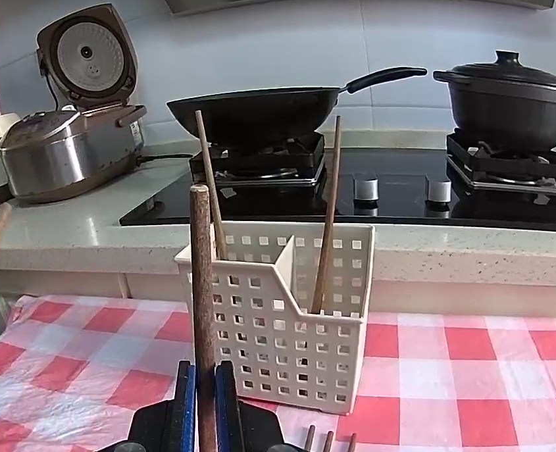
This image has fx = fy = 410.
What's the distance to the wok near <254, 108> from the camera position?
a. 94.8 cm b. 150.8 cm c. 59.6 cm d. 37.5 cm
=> c. 59.6 cm
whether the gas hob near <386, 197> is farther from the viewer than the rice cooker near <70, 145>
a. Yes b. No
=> b. No
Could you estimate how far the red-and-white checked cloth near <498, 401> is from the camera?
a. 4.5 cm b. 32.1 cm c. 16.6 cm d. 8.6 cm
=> b. 32.1 cm
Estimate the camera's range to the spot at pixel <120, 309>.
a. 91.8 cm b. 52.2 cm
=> b. 52.2 cm
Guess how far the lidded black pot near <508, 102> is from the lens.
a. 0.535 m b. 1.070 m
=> a. 0.535 m
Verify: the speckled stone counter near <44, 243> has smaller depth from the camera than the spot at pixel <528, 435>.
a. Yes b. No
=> b. No
